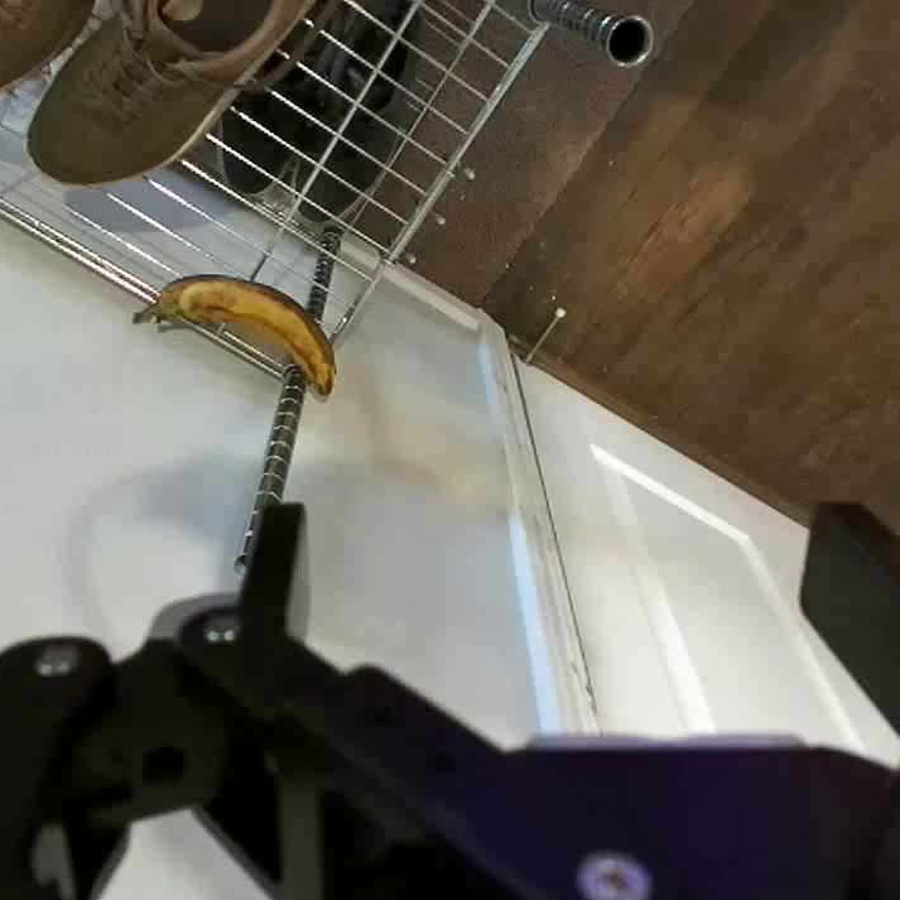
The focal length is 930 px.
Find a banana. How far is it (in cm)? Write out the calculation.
Location: (246, 307)
Opposite edges: (163, 289), (333, 355)
Size in pixels = √((333 - 163)² + (355 - 289)²) = 182 px
Physical size ≈ 15.7 cm
Distance from the camera = focal length · physical size / size in pixels = 930 · 15.7 / 182 = 80.2 cm
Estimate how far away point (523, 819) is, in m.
0.076
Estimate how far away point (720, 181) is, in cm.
140.2
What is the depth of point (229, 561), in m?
0.666
